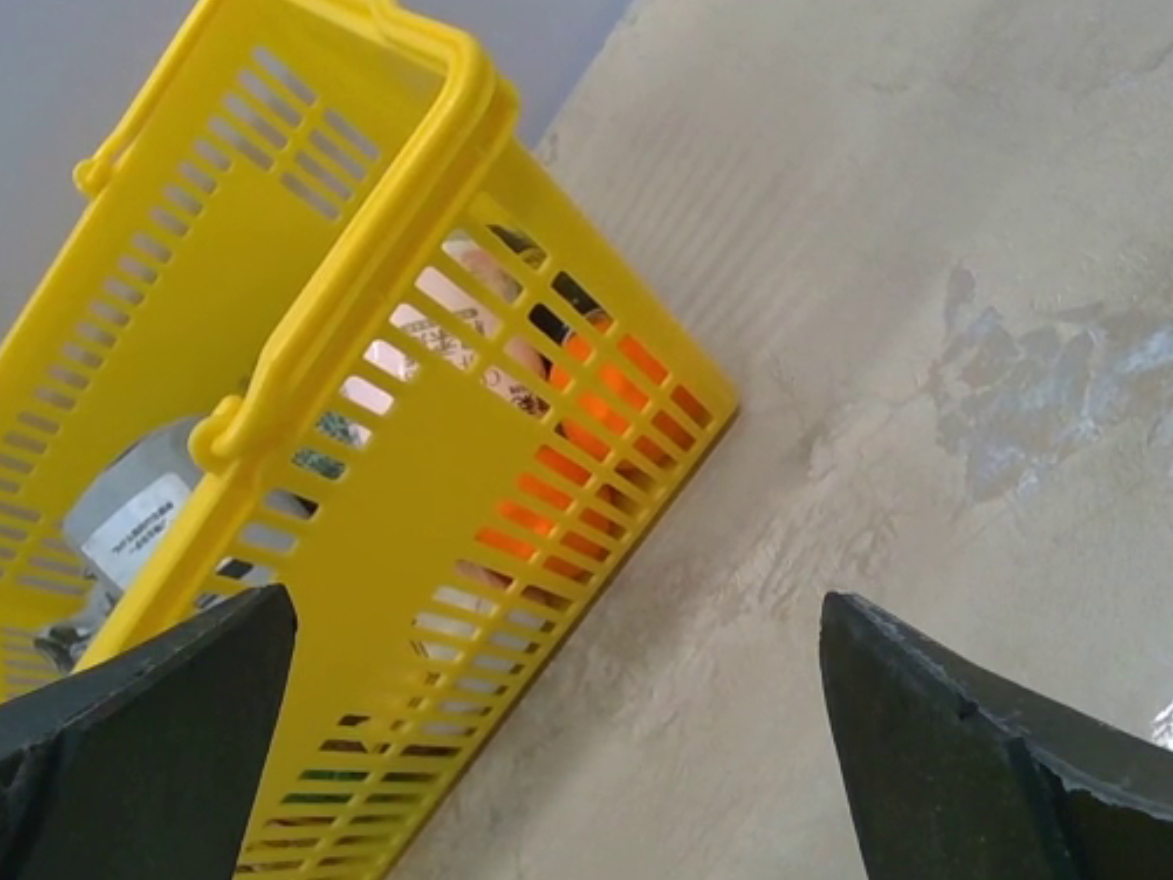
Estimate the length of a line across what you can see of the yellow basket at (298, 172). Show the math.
Actual span ≈ 35.6 cm
Edges: (28, 304), (537, 672)
Apparent span = √((537 − 28)² + (672 − 304)²) = 628 px
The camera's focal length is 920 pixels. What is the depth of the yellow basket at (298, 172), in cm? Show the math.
Distance = focal length × actual span / apparent span = 920 × 35.6 / 628 = 52.2 cm
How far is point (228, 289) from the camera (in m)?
0.561
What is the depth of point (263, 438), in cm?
29.4
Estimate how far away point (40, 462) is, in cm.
55.3
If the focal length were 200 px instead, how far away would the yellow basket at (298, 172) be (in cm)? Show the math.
Distance = focal length × actual span / apparent span = 200 × 35.6 / 628 = 11.3 cm
